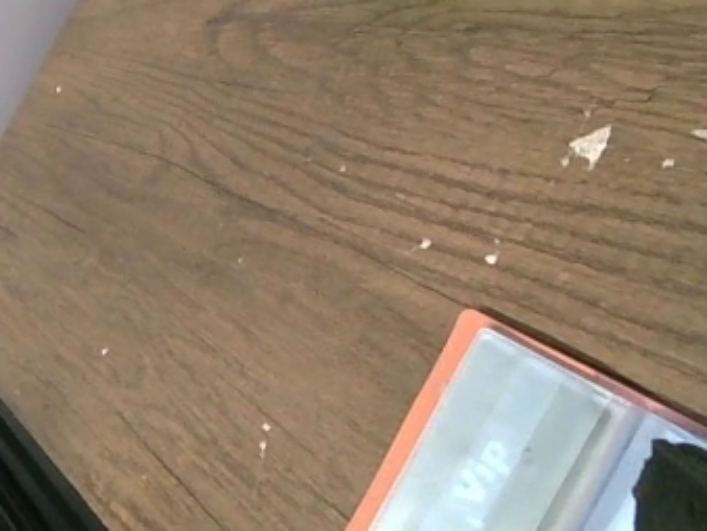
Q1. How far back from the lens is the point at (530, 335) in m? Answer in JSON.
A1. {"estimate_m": 0.319}

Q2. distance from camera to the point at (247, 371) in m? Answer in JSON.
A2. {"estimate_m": 0.395}

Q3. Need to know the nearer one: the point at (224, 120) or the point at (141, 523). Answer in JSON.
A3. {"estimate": "point at (141, 523)"}

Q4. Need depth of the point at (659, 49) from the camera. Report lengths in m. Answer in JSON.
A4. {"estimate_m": 0.328}

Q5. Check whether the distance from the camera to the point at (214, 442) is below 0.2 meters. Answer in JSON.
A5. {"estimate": false}

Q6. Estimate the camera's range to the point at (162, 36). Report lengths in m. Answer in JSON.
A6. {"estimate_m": 0.554}

